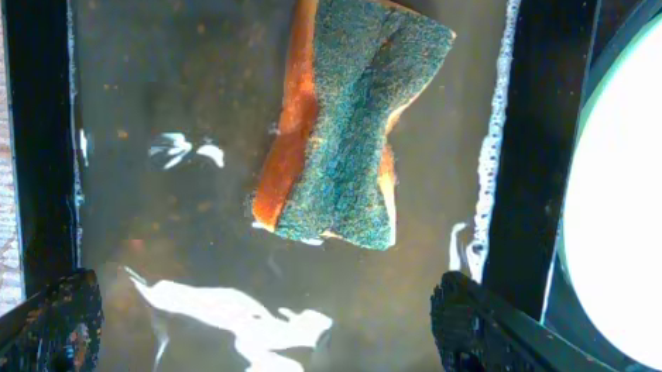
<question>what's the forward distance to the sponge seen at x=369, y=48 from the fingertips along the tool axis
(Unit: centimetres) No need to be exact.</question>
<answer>8</answer>
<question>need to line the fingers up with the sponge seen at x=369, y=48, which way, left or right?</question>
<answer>right</answer>
